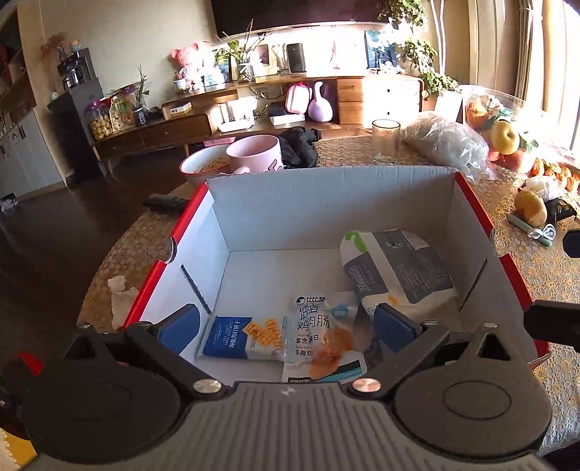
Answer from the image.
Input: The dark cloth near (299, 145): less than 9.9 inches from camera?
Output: no
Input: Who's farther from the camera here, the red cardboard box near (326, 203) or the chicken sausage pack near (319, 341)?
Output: the red cardboard box
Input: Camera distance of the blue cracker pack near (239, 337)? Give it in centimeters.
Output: 23.9 centimeters
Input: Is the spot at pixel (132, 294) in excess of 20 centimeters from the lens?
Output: yes
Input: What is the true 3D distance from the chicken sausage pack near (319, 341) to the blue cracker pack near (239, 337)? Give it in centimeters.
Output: 7.3 centimeters
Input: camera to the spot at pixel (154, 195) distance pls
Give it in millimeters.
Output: 472 millimeters
